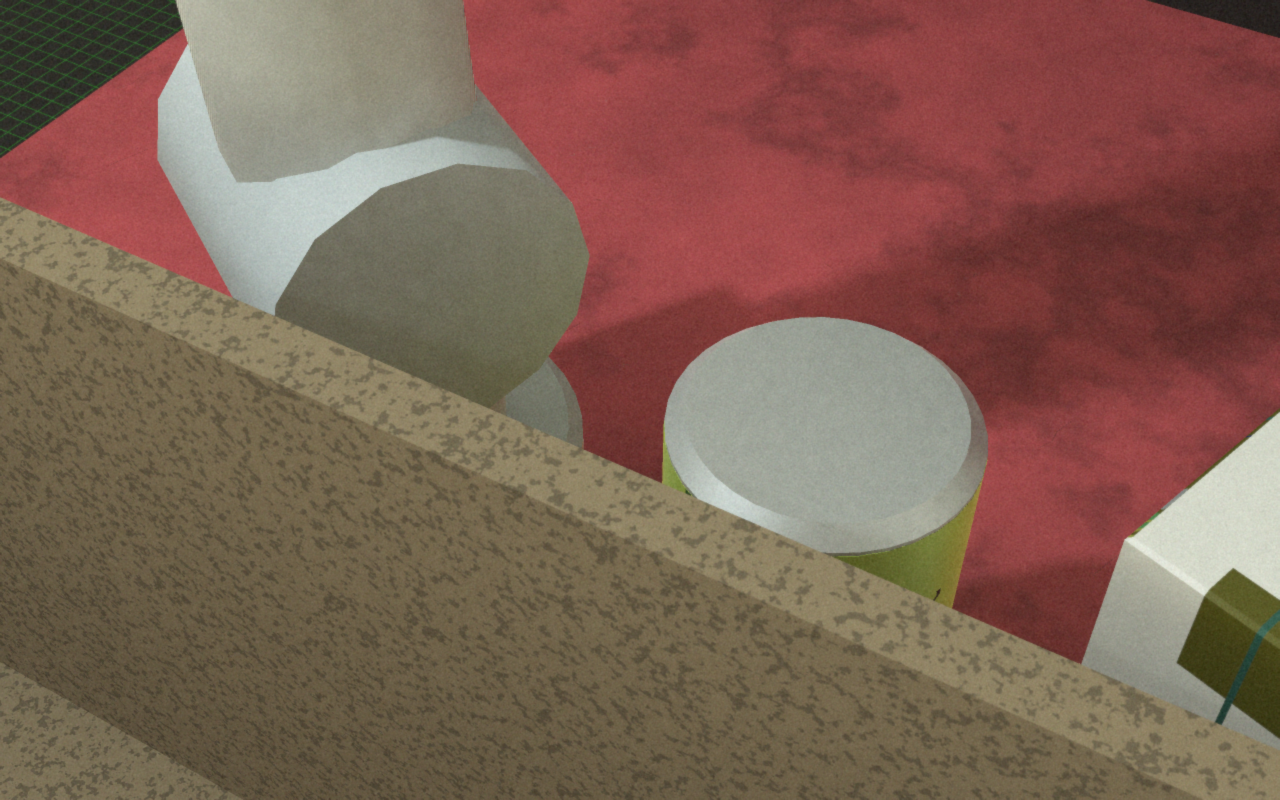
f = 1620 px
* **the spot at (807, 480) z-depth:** 315 millimetres
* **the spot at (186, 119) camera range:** 380 millimetres
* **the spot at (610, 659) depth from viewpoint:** 267 millimetres
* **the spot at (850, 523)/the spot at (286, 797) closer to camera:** the spot at (850, 523)
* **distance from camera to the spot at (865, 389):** 333 millimetres
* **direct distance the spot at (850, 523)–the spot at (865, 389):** 36 millimetres
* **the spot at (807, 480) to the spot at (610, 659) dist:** 67 millimetres
